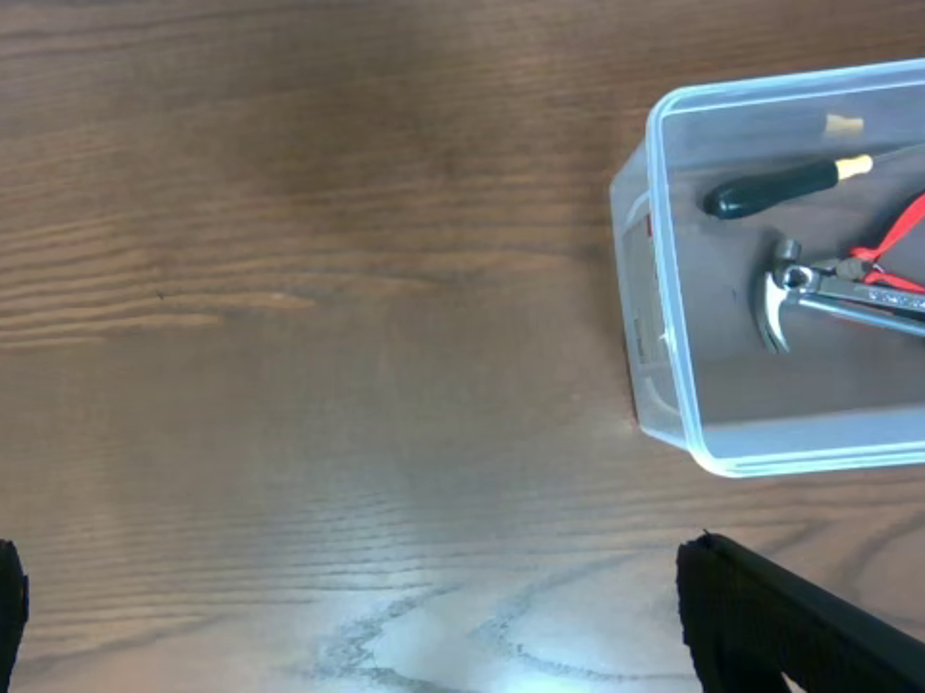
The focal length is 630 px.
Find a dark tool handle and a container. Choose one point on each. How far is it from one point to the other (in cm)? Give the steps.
Dark tool handle: at (746, 195), depth ≈ 37.2 cm
Container: at (870, 401), depth ≈ 38.0 cm
Difference in the image plane ≈ 14.8 cm
Depth difference = 38.0 - 37.2 = 0.8 cm
Distance = √(difference in the image plane² + depth difference²) = √(14.8² + 0.8²) = 14.8 cm
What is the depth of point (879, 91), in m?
0.300
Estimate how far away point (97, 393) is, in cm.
40.1
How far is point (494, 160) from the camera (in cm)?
40.0
